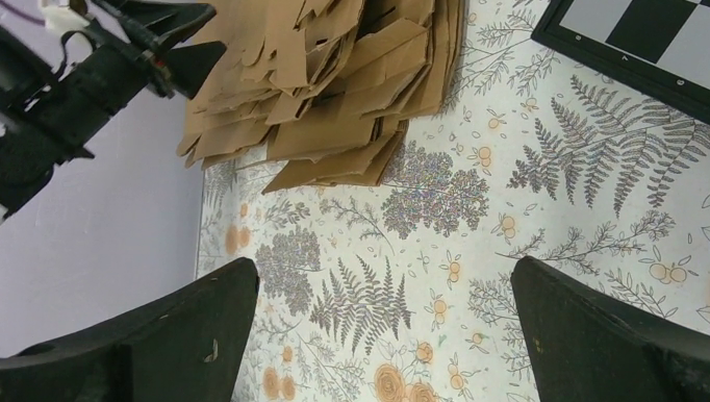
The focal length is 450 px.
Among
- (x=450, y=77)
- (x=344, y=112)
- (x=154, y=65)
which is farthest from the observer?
(x=154, y=65)

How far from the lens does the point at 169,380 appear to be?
0.09 meters

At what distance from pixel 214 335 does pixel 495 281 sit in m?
0.27

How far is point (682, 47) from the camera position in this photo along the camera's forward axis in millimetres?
234

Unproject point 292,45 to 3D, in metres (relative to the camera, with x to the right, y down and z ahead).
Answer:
(-0.058, -0.146, 0.431)

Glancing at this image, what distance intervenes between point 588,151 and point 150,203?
0.74 metres

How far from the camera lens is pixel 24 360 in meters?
0.07

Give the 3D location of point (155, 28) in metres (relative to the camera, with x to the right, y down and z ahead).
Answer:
(-0.208, -0.181, 0.489)

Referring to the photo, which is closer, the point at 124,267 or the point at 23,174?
the point at 23,174

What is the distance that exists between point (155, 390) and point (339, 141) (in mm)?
370

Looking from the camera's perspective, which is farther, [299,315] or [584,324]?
[299,315]

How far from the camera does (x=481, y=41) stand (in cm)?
36.4

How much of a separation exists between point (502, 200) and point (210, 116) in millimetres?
505

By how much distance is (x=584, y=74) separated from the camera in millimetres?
295

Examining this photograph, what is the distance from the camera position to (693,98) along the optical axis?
229mm

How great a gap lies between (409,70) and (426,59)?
0.055ft

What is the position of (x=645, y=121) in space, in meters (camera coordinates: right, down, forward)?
(0.179, -0.049, 0.263)

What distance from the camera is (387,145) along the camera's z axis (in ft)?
1.37

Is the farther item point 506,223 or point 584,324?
point 506,223

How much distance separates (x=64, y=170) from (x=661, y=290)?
2.644ft

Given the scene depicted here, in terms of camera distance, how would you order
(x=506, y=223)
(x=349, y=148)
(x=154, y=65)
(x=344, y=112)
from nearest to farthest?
(x=506, y=223) → (x=349, y=148) → (x=344, y=112) → (x=154, y=65)

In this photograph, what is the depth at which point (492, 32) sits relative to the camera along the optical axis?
0.36 m

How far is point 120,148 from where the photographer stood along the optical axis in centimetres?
78.6
